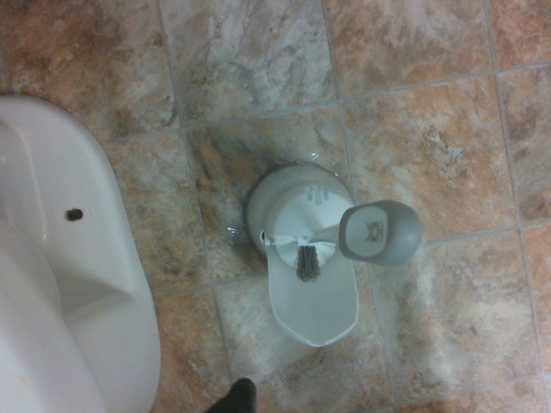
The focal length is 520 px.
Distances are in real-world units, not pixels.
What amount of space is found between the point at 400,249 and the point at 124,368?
0.428 m

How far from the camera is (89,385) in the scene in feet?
1.057

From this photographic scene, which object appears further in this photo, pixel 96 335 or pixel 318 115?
pixel 318 115

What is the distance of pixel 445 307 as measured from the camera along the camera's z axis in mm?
665

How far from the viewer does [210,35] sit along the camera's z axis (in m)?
0.637

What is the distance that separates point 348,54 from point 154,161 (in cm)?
27.1

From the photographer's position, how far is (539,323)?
0.671 m

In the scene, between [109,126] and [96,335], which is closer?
[96,335]

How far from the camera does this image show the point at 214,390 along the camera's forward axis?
2.172ft

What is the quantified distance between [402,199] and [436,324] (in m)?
0.166

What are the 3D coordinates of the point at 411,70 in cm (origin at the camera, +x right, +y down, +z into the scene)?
(16.6, -16.0, 64.6)

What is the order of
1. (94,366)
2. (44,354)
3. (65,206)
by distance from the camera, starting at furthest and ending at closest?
(65,206) > (94,366) > (44,354)

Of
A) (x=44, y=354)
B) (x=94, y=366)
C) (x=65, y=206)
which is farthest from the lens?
(x=65, y=206)

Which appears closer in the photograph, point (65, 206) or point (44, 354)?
point (44, 354)

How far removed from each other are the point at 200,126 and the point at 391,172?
244mm

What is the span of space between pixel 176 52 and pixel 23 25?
183 millimetres

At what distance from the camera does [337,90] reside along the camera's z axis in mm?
645

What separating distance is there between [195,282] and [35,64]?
0.327 meters

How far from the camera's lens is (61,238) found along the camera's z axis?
0.624 metres

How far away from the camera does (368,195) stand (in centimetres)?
65.4

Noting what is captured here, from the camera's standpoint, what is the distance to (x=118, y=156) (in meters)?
0.641

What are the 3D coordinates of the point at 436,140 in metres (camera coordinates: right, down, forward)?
(0.198, -0.075, 0.653)

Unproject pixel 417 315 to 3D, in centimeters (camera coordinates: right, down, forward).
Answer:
(17.9, 14.5, 66.4)
